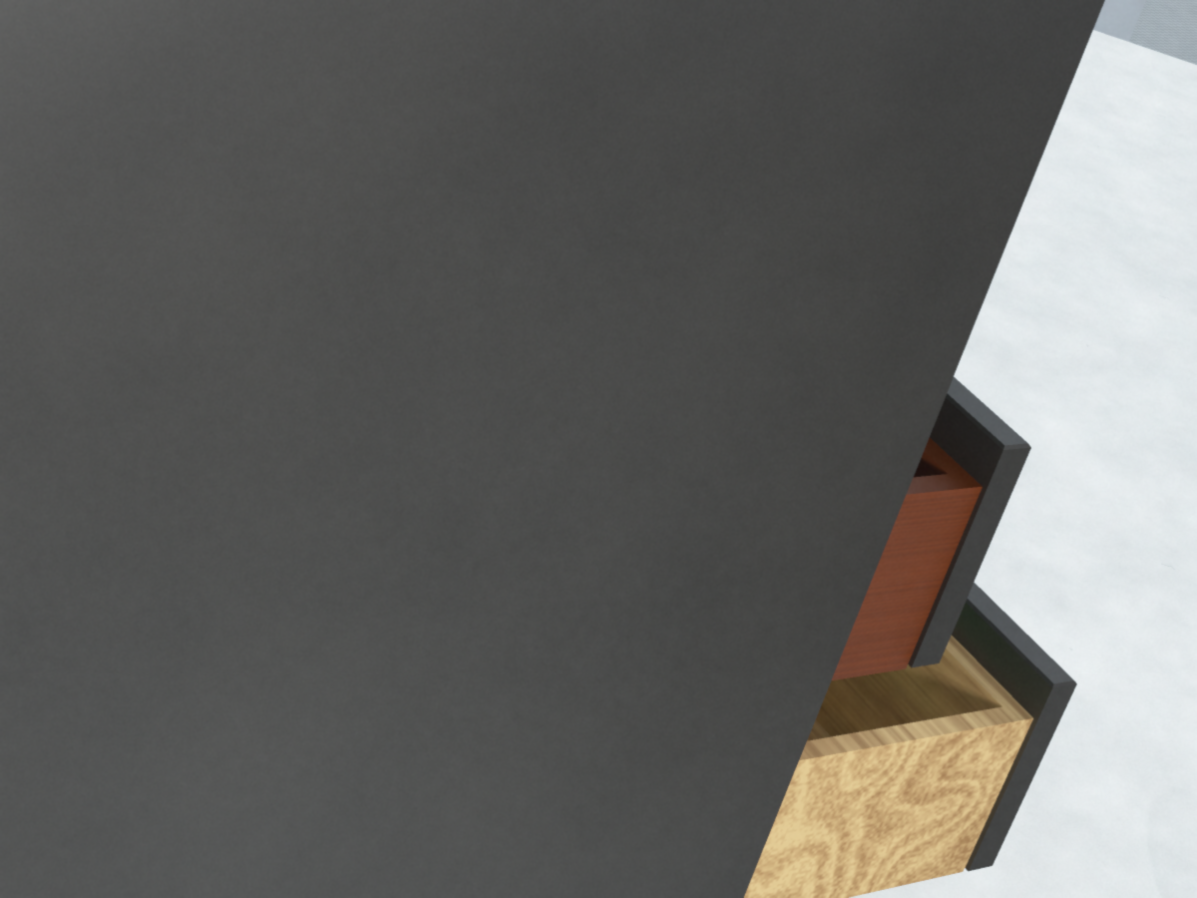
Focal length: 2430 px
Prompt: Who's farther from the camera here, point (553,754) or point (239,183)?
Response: Point (553,754)

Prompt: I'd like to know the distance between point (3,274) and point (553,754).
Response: Around 24.4 cm

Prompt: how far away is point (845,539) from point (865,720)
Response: Around 23.2 cm

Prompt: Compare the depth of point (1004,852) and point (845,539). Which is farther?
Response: Point (1004,852)

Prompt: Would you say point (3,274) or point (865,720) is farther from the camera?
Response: Point (865,720)

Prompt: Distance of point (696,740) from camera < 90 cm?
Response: Yes

